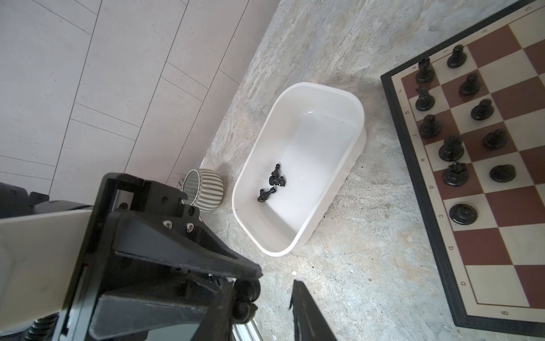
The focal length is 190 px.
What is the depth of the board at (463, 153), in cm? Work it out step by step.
Physical size ≈ 29.9 cm
Edge pixels: (463, 31), (463, 326)
Apparent size = 326 − 31 = 295 px
Distance from the camera = focal length × physical size ÷ apparent size = 190 × 29.9 ÷ 295 = 19.3 cm
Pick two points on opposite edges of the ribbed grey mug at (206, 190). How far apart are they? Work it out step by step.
Physical size ≈ 11.0 cm
Edge pixels: (184, 179), (222, 198)
Apparent size = √((222 − 184)² + (198 − 179)²) = 42 px
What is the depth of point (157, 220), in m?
0.113
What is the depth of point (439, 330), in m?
0.205
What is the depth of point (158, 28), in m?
0.437
